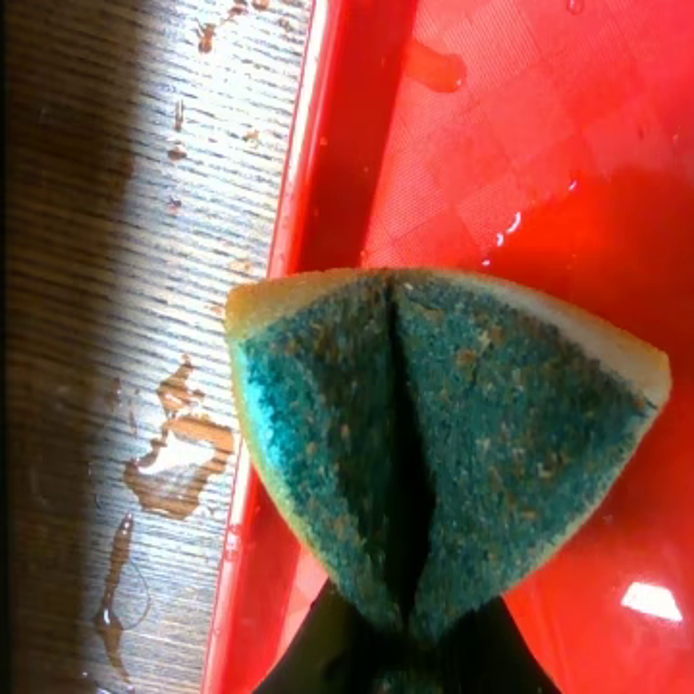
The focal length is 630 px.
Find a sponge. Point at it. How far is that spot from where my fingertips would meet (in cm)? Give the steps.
Where the fingertips would meet: pixel (407, 569), depth ≈ 9.5 cm
Sponge: pixel (448, 401), depth ≈ 7.1 cm
Ahead = object depth - fingertip depth = 7.1 - 9.5 = -2.4 cm
Right of the fingertips ≈ 0.5 cm
Down from the fingertips ≈ -2.8 cm
Straight-line distance = √(ahead² + right² + down²) = √((-2.4)² + 0.5² + (-2.8)²) = 3.7 cm
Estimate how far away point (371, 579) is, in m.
0.067
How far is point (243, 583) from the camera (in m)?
0.132
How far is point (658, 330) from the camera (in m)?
0.120
